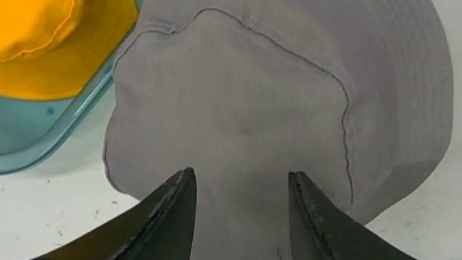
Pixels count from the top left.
### A helper must lay a rope straight from the camera to one object. Which requires the shortest rope, the grey cap near (286, 50) or the yellow-orange bucket hat near (12, 2)?
the grey cap

### If the photo were rotated 90 degrees clockwise, would the grey cap near (286, 50) appear above or below the yellow-orange bucket hat near (12, 2)?
below

### If the photo were cut along a vertical line running between the grey cap near (286, 50) and the yellow-orange bucket hat near (12, 2), which piece would hold the yellow-orange bucket hat near (12, 2), the right or left one?
left

